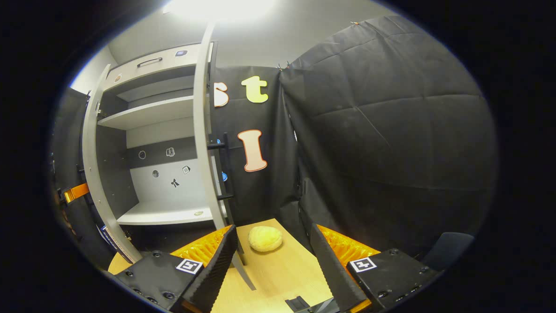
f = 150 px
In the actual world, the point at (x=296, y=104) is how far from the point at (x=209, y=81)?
Around 736 millimetres
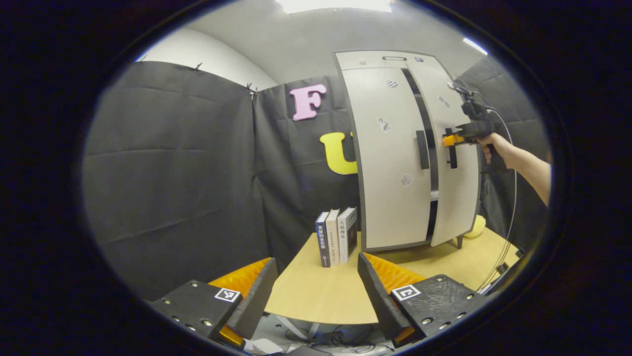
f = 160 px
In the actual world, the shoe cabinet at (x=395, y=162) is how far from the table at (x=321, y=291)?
Around 638 millimetres
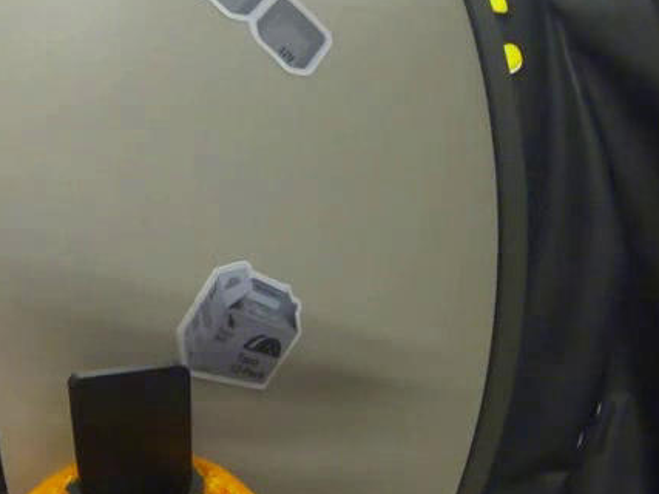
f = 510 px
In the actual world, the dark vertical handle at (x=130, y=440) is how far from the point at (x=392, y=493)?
Around 106 millimetres
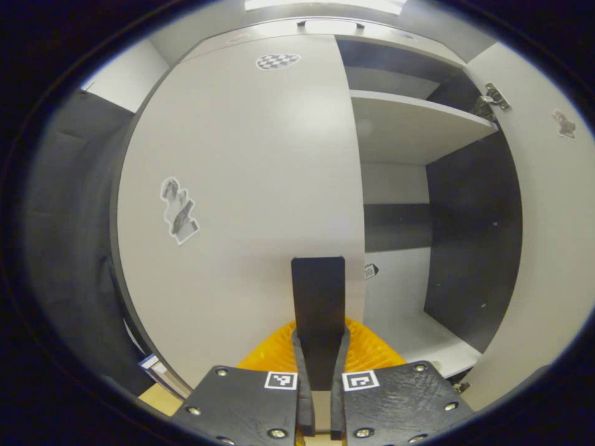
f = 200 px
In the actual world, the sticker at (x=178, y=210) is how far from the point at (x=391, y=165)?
Around 418 millimetres
